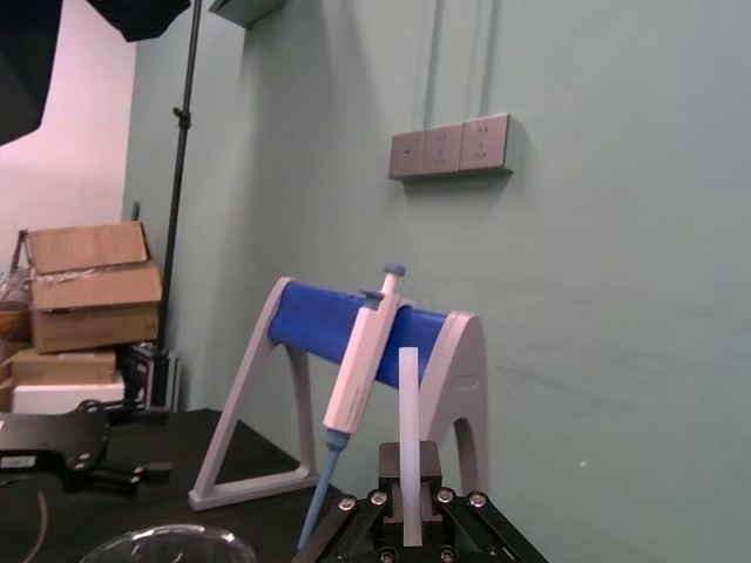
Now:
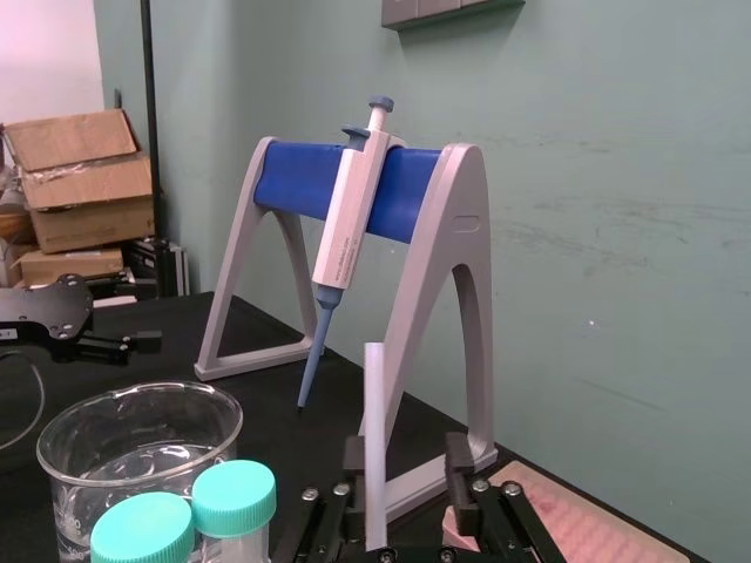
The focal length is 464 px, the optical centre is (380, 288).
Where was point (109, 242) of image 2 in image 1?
[104, 344]
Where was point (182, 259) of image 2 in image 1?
[175, 366]
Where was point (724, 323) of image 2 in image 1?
[709, 473]
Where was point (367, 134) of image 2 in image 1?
[382, 296]
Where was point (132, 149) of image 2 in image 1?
[143, 258]
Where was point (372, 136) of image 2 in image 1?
[386, 298]
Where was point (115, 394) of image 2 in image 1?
[133, 536]
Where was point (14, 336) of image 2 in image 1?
[32, 463]
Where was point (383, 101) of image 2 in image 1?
[396, 269]
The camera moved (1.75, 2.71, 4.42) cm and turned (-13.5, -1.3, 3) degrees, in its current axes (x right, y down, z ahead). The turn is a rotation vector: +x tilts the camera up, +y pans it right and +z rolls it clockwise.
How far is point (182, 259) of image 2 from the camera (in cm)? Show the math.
In image 1: (175, 366)
Lens distortion: small
Corrected for the turn = (175, 366) rotated by (13.5, 1.3, -3) degrees = (192, 266)
Shift in x = 192 − 182 = 10 px
Pixels from centre = 192 − 380 = -188 px
Depth = (focal length × move right − pixels from centre × move ahead) ÷ shift = (464 × 1.75 − (-188) × 4.42) ÷ 10 = (812 − (-830.96)) ÷ 10 = 1642.96 ÷ 10 = 164.3 cm
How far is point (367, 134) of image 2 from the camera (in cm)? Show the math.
In image 1: (382, 296)
Lens distortion: small
Corrected for the turn = (382, 296) rotated by (13.5, 1.3, -3) degrees = (390, 185)
Shift in y = 185 − 134 = 51 px
Pixels from centre = 185 − 288 = -103 px
Depth = (focal length × move down − pixels from centre × move ahead) ÷ shift = (464 × 2.71 − (-103) × 4.42) ÷ 51 = (1257.44 − (-455.26)) ÷ 51 = 1712.7 ÷ 51 = 33.6 cm
